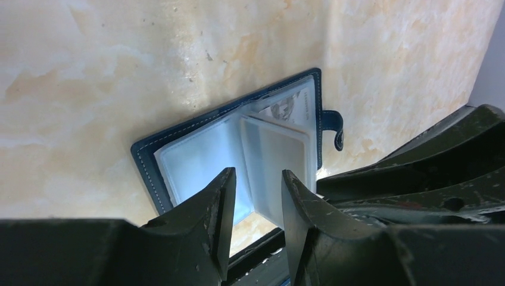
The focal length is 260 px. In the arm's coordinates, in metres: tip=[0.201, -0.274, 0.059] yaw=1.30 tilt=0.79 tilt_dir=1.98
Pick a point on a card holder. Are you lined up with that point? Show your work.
Card holder: pixel (256, 135)
Spot straight below the gripper: (222, 153)
Offset right in the image ≈ 0.015 m
Offset up in the image ≈ 0.017 m
Image right, in the arm's axes = (cos(yaw), sin(yaw)) = (cos(1.30), sin(1.30)) = (0.267, 0.964)
Image up, in the arm's axes = (-sin(yaw), cos(yaw)) = (-0.964, 0.267)
Move = offset right × image right + offset up × image up = 0.015 × (0.267, 0.964) + 0.017 × (-0.964, 0.267) = (-0.012, 0.019) m
Goal = tip + move = (0.201, -0.274) + (-0.012, 0.019) = (0.189, -0.255) m
Distance to move = √((-0.012)² + 0.019²) = 0.022 m
Lined up (within 0.02 m)? 0.022 ≥ 0.02, so no
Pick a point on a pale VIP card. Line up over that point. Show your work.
Pale VIP card: pixel (292, 110)
Spot straight below the gripper: (222, 153)
Offset right in the image ≈ 0.063 m
Offset up in the image ≈ 0.022 m
Image right, in the arm's axes = (cos(yaw), sin(yaw)) = (cos(1.30), sin(1.30)) = (0.267, 0.964)
Image up, in the arm's axes = (-sin(yaw), cos(yaw)) = (-0.964, 0.267)
Move = offset right × image right + offset up × image up = 0.063 × (0.267, 0.964) + 0.022 × (-0.964, 0.267) = (-0.004, 0.067) m
Goal = tip + move = (0.201, -0.274) + (-0.004, 0.067) = (0.197, -0.207) m
Distance to move = √((-0.004)² + 0.067²) = 0.067 m
Already lined up (within 0.02 m)? 0.067 ≥ 0.02, so no
